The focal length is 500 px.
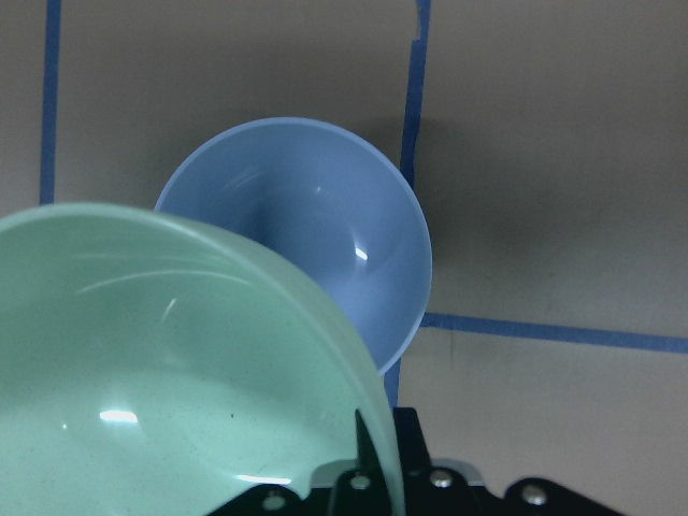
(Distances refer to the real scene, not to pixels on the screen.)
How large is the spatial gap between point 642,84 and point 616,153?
1.61 inches

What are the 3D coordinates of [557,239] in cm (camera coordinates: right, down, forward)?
(12.5, -1.2, 29.5)

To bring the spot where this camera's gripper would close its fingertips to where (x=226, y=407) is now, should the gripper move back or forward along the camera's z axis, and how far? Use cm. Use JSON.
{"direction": "forward", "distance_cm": 2.5}

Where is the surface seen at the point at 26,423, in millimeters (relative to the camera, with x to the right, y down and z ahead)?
(-110, 56, 170)

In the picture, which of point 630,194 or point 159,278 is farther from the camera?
point 630,194

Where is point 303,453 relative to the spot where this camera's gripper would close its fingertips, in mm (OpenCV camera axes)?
(-28, 14, 23)

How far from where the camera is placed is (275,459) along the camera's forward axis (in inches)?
7.31

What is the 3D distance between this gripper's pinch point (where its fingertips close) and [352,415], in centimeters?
1.5

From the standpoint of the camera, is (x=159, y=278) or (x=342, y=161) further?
(x=342, y=161)

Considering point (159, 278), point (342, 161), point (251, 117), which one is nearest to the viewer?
point (159, 278)

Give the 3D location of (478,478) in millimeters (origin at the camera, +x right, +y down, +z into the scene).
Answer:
(32, 53, 120)

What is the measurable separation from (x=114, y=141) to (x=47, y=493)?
211 millimetres

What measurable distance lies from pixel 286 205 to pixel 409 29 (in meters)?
0.125

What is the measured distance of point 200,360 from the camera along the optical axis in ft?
0.604

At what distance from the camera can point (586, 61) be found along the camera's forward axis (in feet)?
0.936

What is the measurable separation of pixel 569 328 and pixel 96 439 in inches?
10.06

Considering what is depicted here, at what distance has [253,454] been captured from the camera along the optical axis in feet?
0.611

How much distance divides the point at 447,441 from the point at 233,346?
0.183 m

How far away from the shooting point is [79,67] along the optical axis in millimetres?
306

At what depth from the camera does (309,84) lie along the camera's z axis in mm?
298

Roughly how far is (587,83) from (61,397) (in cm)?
30.3

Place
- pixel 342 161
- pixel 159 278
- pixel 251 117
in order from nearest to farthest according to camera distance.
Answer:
pixel 159 278 → pixel 342 161 → pixel 251 117

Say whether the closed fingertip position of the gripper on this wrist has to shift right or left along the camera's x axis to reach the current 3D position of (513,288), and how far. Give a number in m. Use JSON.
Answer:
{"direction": "right", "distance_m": 0.088}

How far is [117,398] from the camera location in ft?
0.600

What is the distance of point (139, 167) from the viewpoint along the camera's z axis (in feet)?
1.014

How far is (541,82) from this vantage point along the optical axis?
0.945 ft

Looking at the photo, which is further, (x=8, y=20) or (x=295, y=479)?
(x=8, y=20)
